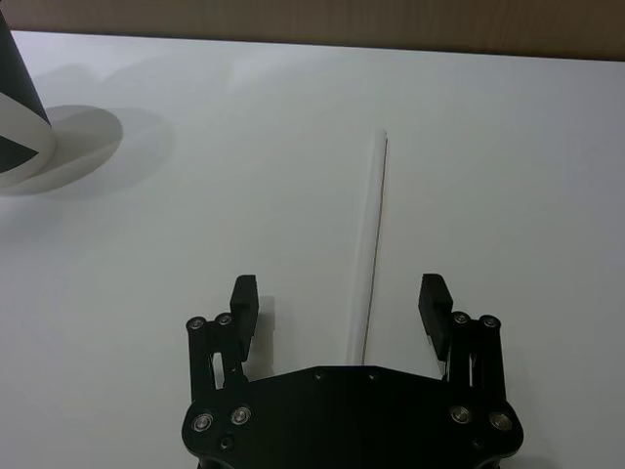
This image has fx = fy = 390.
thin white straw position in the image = (372,235)
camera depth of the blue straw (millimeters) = no blue straw in view
